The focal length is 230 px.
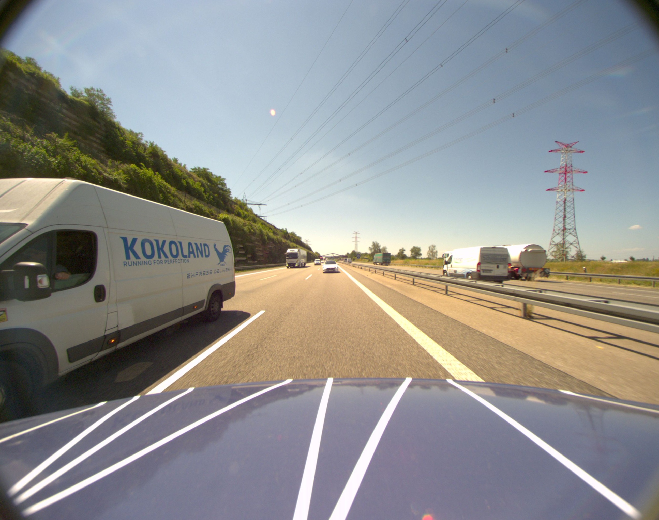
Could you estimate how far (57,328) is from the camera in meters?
2.56

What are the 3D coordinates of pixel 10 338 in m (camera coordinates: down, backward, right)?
(0.72, -2.18, -3.02)

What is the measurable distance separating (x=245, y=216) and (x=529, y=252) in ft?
200

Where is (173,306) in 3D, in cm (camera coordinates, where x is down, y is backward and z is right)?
(83, -442, -300)

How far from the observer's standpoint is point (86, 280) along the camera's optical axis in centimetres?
305

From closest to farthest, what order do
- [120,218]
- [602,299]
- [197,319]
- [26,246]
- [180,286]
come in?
1. [26,246]
2. [120,218]
3. [180,286]
4. [197,319]
5. [602,299]

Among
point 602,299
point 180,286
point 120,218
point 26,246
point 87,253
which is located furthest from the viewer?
point 602,299

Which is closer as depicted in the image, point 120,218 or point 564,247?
point 120,218

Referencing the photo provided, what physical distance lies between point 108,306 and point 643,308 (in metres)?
15.3

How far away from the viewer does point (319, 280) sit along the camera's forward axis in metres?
18.3

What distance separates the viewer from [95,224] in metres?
3.10

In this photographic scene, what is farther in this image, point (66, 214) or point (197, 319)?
point (197, 319)

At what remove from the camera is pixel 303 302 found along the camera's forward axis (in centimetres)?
913

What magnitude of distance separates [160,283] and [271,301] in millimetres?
5557

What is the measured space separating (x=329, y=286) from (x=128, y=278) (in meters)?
11.1

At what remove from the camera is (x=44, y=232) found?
2.78 metres

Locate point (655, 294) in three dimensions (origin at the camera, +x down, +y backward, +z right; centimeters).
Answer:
(180, -1325, 1861)

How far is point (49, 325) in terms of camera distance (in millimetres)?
2488

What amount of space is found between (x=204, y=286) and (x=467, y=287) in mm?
7739

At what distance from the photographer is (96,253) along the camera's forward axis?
323 cm

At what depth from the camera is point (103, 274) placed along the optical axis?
10.9ft

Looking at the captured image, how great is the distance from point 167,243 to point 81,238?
1479 millimetres

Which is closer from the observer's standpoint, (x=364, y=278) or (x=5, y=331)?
(x=5, y=331)
